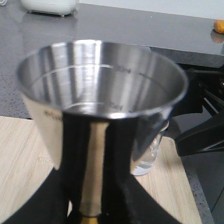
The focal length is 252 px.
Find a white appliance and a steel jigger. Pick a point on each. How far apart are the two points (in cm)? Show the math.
White appliance: pixel (50, 0), depth ≈ 89.7 cm
Steel jigger: pixel (101, 94), depth ≈ 10.1 cm
Gap across the image ≈ 39.2 cm
Depth gap = 89.7 - 10.1 = 79.6 cm
Total distance = √(gap across the image² + depth gap²) = √(39.2² + 79.6²) = 88.7 cm
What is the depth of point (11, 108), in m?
0.382
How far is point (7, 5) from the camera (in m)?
1.000
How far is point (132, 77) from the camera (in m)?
0.095
